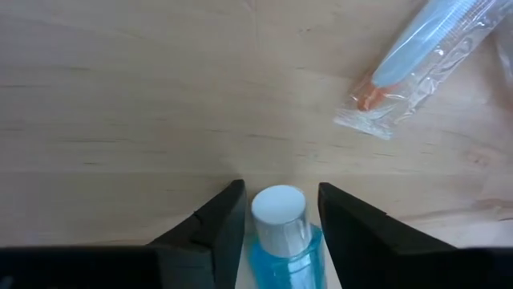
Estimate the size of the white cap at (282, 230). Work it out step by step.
True size ≈ 2.8 cm
Edges: (275, 186), (287, 257)
Size in the image = sqrt((287 - 275)^2 + (257 - 186)^2) = 72 px
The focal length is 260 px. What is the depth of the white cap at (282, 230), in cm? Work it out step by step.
Distance from the camera = focal length * true size / size in the image = 260 * 2.8 / 72 = 10.1 cm
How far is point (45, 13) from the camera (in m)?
0.065
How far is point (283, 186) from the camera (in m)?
0.110
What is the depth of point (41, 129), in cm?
7.6
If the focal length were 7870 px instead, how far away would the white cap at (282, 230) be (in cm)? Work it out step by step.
Distance from the camera = focal length * true size / size in the image = 7870 * 2.8 / 72 = 306.1 cm
